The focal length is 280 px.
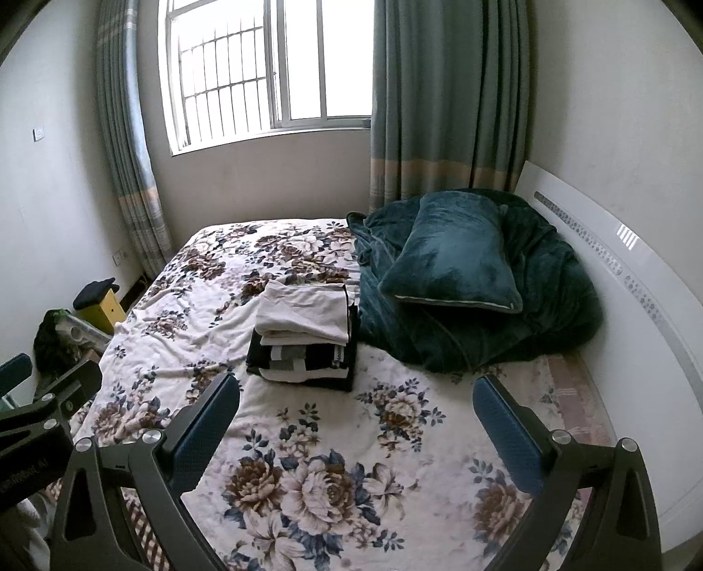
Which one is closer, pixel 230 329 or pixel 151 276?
pixel 230 329

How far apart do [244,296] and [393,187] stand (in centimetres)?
99.9

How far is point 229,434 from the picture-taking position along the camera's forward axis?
0.60 metres

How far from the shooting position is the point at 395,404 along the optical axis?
0.69m

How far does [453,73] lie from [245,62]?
4.278 feet

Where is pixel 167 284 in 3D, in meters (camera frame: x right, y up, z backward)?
(-0.872, 0.011, -1.131)

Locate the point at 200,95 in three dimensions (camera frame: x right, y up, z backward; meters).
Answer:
(-1.076, 1.360, -1.447)

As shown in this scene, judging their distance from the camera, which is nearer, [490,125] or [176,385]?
[176,385]

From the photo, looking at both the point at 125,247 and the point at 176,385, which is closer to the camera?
the point at 176,385

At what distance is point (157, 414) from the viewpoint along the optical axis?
24.03 inches

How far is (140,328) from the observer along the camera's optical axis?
0.90 metres

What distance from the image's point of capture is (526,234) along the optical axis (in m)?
0.91

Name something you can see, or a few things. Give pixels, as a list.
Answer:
- white headboard [642, 305]

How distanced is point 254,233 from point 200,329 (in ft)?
2.30

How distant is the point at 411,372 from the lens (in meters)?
0.76

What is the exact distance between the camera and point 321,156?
60.39 inches

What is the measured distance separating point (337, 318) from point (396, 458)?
1.244 ft

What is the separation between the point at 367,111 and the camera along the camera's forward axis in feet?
4.87
